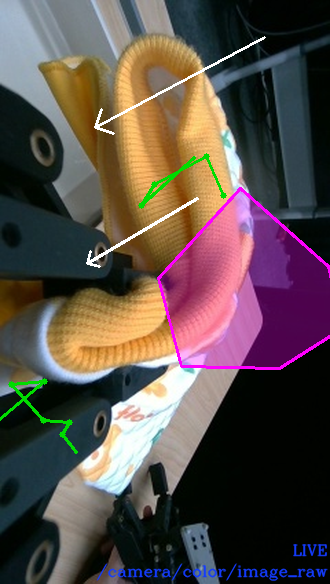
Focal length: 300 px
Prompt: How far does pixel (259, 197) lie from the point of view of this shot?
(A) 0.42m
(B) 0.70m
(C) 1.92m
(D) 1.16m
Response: (C)

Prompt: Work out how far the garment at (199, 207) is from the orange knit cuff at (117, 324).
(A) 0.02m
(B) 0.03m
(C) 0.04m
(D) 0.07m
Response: (C)

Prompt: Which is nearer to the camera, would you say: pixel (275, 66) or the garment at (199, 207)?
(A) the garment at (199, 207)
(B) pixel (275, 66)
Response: (A)

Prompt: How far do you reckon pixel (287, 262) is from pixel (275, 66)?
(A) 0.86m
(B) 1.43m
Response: (B)

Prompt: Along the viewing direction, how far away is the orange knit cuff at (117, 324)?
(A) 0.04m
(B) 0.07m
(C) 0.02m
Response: (B)

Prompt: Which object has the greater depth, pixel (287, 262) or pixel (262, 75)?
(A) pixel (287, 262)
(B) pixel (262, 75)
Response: (A)

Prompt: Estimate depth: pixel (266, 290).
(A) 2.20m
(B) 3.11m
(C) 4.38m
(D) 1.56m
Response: (D)

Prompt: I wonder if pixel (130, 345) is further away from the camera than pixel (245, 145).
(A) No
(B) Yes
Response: (A)

